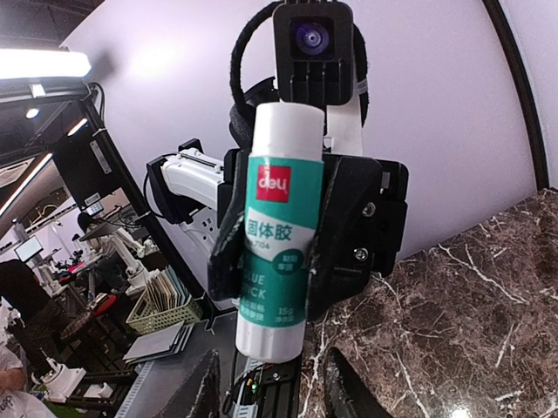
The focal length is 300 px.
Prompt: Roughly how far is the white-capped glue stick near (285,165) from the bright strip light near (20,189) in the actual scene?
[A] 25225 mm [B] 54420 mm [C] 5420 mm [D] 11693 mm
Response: C

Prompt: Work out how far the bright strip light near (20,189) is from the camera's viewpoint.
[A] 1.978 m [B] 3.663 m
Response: B

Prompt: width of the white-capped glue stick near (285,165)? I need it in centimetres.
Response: 2.0 cm

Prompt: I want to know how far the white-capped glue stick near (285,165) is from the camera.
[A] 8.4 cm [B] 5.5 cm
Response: A

